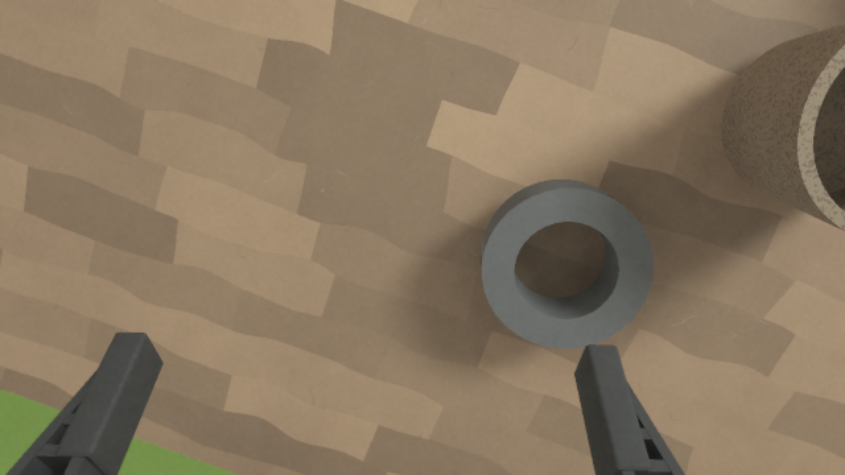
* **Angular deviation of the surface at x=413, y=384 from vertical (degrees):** 90
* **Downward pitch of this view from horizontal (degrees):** 74
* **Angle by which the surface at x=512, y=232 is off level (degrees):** 0
